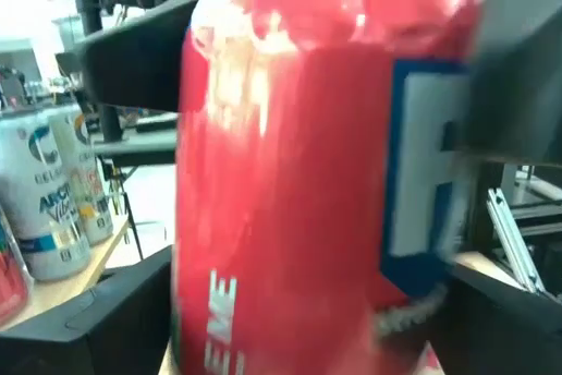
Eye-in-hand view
On the wrist cam picture, the can near (14, 136) is away from where the fingers aim, vertically, by 6 millimeters up.
In the gripper's forward direction, the gap from the tips to the can near (14, 136) measures 187 millimeters.
For alignment with the can near (14, 136), the direction of travel is left.
